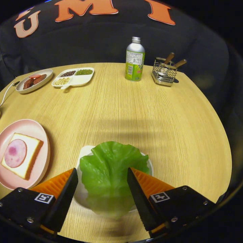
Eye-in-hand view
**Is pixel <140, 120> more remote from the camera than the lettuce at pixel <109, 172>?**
yes

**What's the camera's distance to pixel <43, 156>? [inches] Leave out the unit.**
6.9

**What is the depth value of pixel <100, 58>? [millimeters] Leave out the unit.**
553

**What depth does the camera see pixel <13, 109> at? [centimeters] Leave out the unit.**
26.5

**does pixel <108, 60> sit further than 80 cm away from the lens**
no

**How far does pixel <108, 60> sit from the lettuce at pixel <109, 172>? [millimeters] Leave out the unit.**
662

